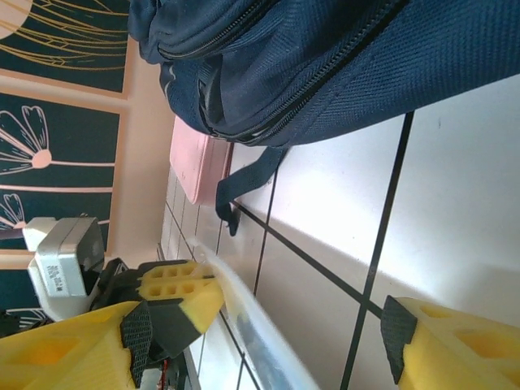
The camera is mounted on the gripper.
Prompt: Would the fingertips undershoot the level of the pink pouch at (199, 158) were the gripper moved 92 mm forward along its axis?
Response: yes

Prompt: Is the bag at (279, 75) on the right-hand or left-hand side of the pink pouch at (199, 158) in this picture?
Response: right

Prompt: Would carrying the pink pouch at (199, 158) to the bag at (279, 75) move it farther from the camera or closer to the camera?
Response: closer

